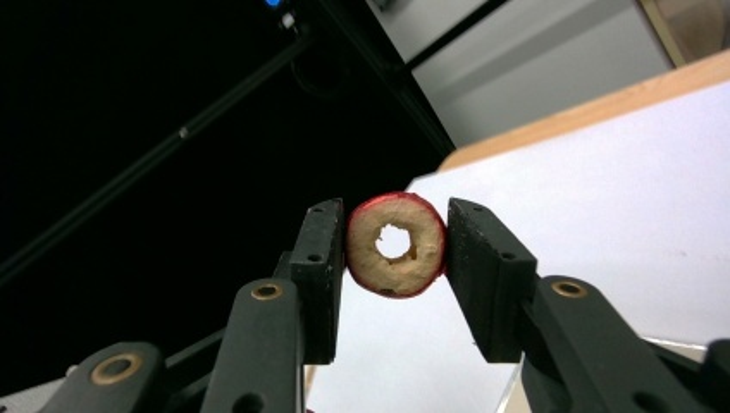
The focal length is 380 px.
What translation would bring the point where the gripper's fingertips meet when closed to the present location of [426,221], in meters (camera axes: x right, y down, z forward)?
(0.006, -0.003, -0.024)

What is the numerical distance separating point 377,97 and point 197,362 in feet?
4.812

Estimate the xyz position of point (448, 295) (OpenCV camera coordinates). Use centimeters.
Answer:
(7.2, 7.7, 32.2)

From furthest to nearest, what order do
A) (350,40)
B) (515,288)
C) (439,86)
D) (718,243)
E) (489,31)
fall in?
(439,86) > (489,31) > (350,40) > (718,243) > (515,288)

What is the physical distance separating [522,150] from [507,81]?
1.255 m

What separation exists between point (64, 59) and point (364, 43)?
2.979ft

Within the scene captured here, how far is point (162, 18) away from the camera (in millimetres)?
1140

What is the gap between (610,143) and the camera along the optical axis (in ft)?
1.063

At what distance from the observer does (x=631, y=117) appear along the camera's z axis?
33.2 centimetres

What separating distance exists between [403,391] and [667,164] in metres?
0.247

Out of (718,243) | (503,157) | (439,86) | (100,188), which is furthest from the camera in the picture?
(439,86)

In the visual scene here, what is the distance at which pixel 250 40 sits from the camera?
128.5cm

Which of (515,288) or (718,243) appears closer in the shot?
(515,288)

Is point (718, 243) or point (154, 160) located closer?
point (718, 243)

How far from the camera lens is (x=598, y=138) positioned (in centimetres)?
34.4

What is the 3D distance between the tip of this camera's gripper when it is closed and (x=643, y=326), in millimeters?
163

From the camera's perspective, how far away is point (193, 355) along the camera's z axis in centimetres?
6.0

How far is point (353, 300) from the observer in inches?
17.48

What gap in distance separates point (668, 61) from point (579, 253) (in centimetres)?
137.3

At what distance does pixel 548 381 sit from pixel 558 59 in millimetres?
1597

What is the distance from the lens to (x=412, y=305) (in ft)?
1.147

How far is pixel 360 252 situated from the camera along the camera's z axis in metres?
0.090

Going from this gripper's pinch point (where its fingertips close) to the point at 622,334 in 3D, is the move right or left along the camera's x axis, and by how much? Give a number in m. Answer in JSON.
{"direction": "right", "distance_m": 0.029}

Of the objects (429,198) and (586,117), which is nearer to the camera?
(586,117)

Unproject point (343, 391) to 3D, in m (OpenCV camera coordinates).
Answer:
(-0.018, 0.159, 0.319)

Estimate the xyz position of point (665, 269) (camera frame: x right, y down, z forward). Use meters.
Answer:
(0.166, 0.035, 0.204)

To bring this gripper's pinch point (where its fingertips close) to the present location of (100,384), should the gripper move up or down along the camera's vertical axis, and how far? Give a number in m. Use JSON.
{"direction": "down", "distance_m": 0.017}
